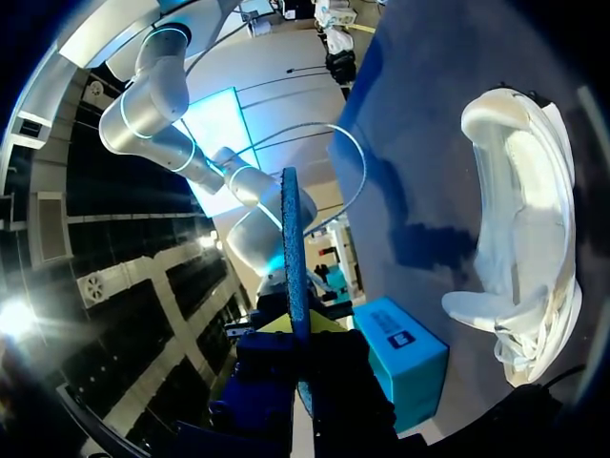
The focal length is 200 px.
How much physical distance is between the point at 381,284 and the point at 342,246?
1075mm

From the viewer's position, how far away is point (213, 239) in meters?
6.057

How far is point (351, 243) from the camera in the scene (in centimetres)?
191.9

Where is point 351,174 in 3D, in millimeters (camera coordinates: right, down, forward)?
(175, -218, 704)

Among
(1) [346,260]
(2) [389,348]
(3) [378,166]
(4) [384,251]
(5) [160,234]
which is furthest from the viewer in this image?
(5) [160,234]

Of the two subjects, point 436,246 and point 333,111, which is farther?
point 333,111

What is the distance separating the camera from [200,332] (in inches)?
171.68

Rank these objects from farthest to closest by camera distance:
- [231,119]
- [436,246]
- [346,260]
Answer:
1. [346,260]
2. [231,119]
3. [436,246]

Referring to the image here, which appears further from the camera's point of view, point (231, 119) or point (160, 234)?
point (160, 234)

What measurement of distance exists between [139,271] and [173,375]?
232.8 cm

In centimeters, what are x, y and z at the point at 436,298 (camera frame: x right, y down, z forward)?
(27.5, 13.3, 33.7)

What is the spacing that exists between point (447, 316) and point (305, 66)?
8.593ft

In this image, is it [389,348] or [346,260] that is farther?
[346,260]

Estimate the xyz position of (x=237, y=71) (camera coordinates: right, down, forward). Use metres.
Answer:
(-0.782, -1.938, 1.726)

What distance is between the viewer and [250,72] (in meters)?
1.759

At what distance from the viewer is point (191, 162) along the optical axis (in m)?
0.465

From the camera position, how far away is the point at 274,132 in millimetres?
1957

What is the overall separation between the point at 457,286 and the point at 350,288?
5.277ft

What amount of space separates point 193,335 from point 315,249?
4.172 metres

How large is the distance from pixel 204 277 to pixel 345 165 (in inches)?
223.25

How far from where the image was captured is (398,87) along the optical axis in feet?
0.846

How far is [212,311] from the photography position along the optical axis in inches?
202.56

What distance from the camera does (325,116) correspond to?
6.389 feet
